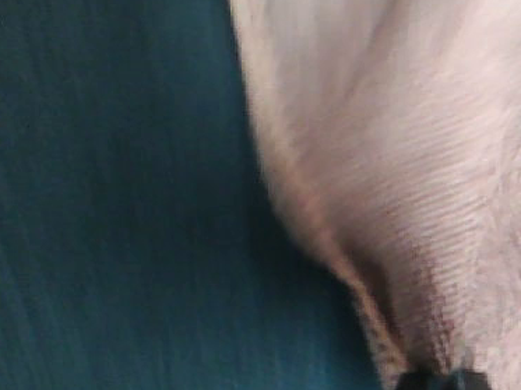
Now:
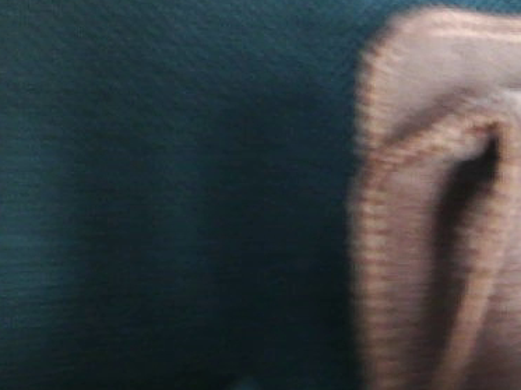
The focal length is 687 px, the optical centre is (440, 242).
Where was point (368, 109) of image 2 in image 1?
out of view
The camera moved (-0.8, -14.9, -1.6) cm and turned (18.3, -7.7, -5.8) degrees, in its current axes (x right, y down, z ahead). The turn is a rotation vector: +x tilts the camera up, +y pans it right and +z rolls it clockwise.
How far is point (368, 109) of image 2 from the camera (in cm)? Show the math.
Match in image 1: out of view, so can't triangulate
Estimated depth ≈ 13.8 cm
